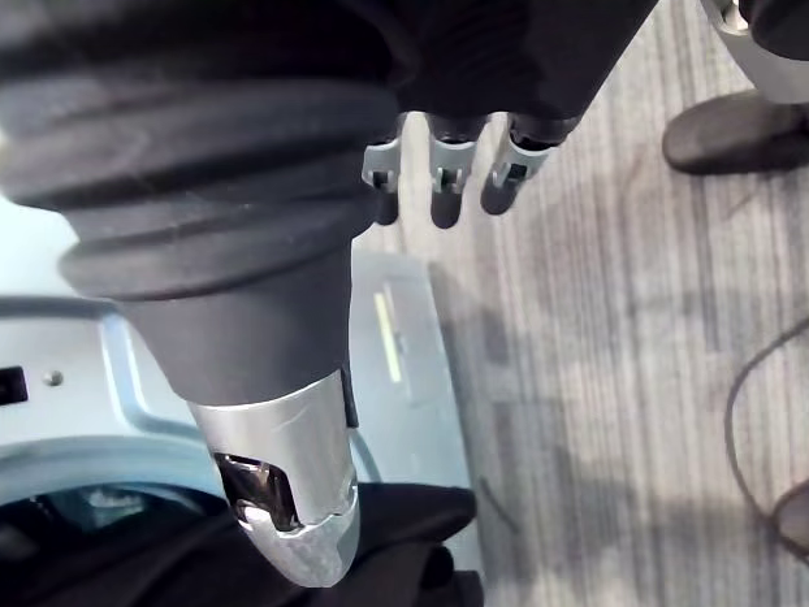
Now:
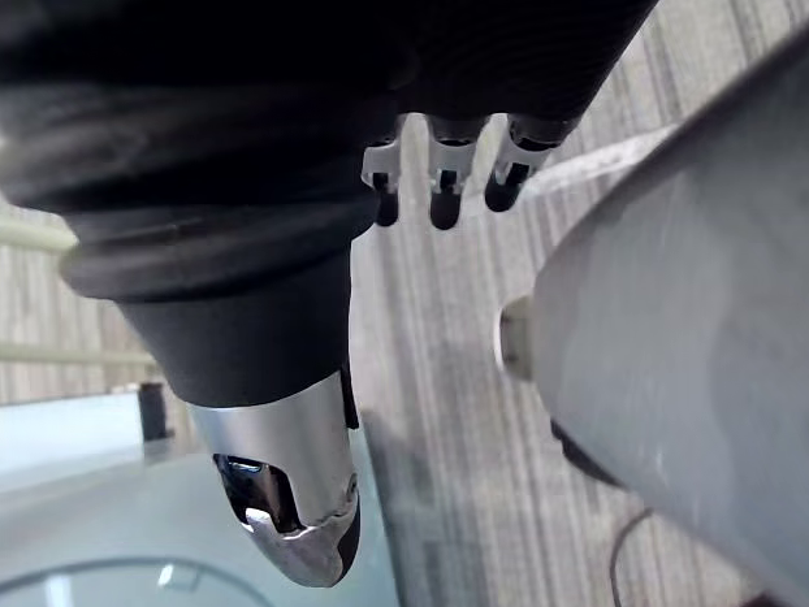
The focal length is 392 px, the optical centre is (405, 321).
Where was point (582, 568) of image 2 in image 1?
[689, 416]
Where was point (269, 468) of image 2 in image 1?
on the gripper
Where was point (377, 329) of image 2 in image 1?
hidden
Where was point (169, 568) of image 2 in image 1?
hidden
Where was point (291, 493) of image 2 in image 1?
on the gripper
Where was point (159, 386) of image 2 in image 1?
hidden
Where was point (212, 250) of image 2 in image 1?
on the gripper
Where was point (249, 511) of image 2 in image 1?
on the gripper
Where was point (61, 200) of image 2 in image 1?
on the gripper
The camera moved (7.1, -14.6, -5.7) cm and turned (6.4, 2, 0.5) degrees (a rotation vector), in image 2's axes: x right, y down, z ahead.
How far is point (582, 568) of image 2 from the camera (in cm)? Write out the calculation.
Same point in image 1: (689, 416)
Lens distortion: small
Without the rotation = (689, 416) rotated by (-6.4, -2, -0.5) degrees = (679, 458)
Disparity in y = 458 − 568 = -110 px
Pixels from centre = 458 − 321 = 137 px
Depth = (focal length × move down − pixels from centre × move ahead) / disparity = (392 × (-14.6) − 137 × (-5.7)) / (-110) = (-5723.2 − (-780.9)) / (-110) = -4942.3 / (-110) = 44.9 cm
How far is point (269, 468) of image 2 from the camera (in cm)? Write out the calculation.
Same point in image 1: it moves with the camera, so can't triangulate
Depth ≈ 6.9 cm
